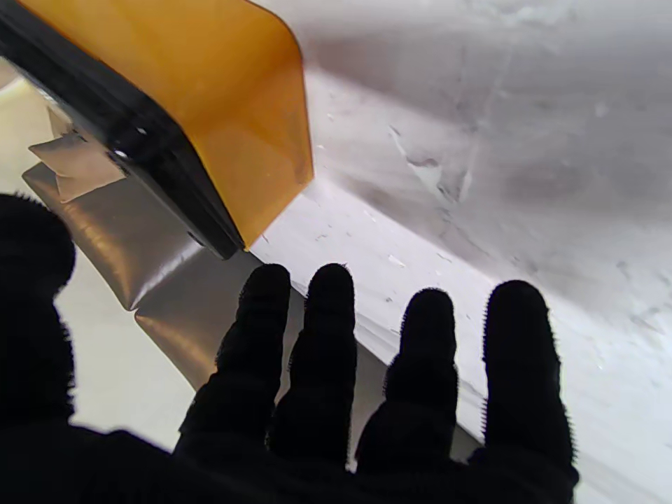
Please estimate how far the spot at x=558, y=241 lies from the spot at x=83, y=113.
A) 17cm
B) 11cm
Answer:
A)
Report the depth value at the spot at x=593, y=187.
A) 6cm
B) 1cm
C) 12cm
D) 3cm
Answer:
C)
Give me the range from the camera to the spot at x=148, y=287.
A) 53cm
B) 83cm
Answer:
A)
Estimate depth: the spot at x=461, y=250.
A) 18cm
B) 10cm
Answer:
A)
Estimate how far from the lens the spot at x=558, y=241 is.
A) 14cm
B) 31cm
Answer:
A)
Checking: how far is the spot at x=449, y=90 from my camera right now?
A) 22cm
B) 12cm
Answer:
B)
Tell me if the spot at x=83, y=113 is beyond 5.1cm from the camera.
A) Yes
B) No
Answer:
A)
